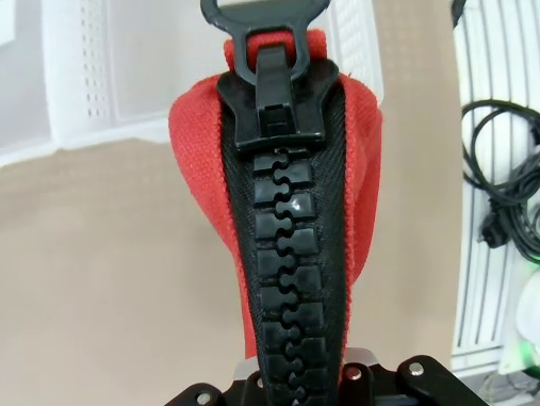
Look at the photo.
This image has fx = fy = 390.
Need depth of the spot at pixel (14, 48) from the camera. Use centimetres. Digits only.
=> 28.8
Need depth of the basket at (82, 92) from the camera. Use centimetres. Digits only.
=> 25.5
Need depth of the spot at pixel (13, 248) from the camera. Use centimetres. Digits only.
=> 33.1
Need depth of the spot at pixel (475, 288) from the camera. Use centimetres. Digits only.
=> 47.7
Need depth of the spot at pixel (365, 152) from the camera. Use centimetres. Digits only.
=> 11.0
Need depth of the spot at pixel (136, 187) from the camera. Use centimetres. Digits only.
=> 31.6
